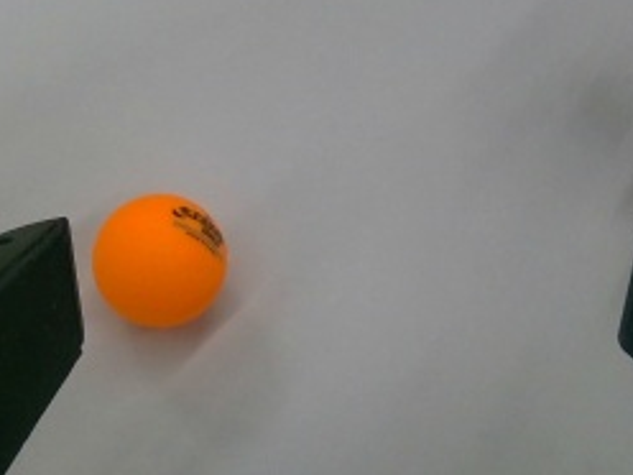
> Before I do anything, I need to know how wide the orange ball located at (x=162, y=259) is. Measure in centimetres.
Approx. 4 centimetres.
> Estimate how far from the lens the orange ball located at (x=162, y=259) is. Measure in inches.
Approx. 6 inches.
